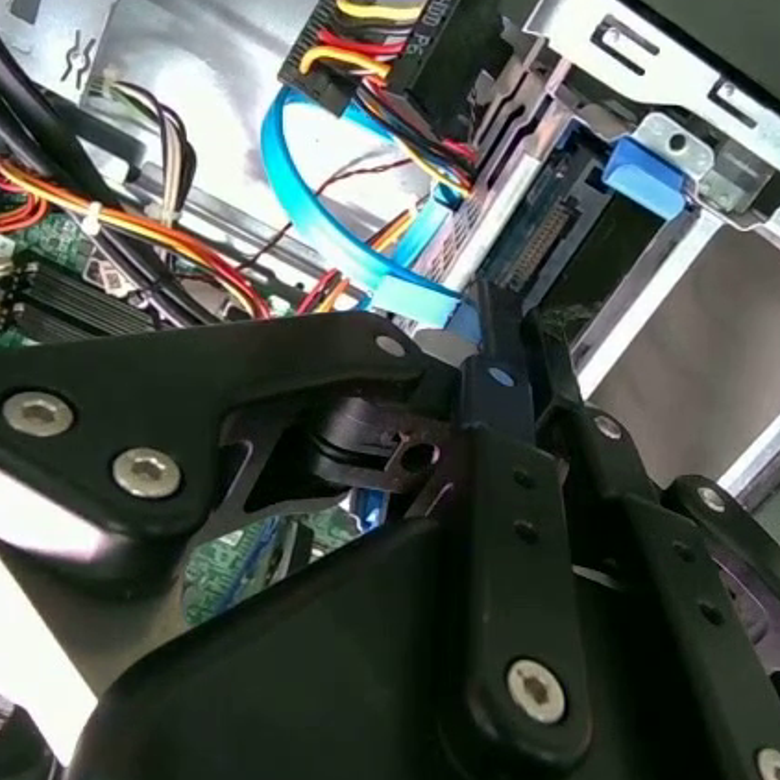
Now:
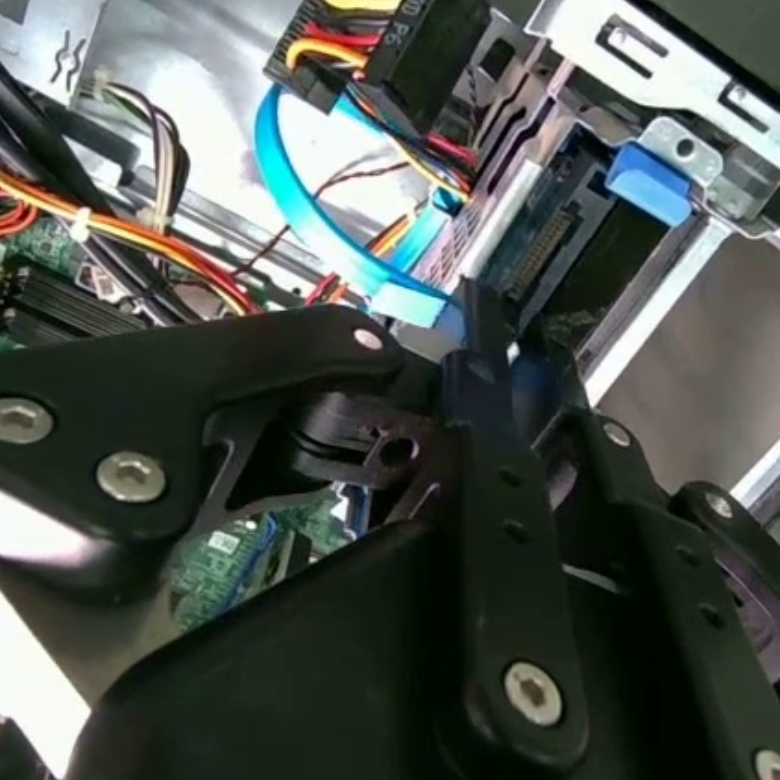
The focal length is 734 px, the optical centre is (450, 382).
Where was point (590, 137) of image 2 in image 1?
[587, 133]
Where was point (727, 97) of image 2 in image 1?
[716, 93]
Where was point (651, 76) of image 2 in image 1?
[644, 73]
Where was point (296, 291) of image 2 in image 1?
[299, 285]
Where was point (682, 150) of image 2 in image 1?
[675, 145]
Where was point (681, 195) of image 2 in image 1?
[674, 189]
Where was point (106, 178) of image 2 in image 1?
[113, 174]
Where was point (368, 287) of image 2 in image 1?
[370, 282]
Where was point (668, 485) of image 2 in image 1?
[660, 478]
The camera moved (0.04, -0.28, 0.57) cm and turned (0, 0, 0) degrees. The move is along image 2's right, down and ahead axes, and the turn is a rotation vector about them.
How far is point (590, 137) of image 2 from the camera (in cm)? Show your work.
In image 1: (587, 133)
Lens distortion: small
Corrected for the turn = (587, 133) rotated by (0, 0, 0) degrees = (587, 133)
Disparity in y = 133 - 137 = -4 px, too small to triangulate
Depth by eye: about 14.9 cm
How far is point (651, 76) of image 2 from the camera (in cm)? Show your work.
In image 1: (644, 73)
Lens distortion: small
Corrected for the turn = (644, 73) rotated by (0, 0, 0) degrees = (644, 73)
Disparity in x = 644 - 651 = -7 px, too small to triangulate
Depth by eye: about 12.3 cm
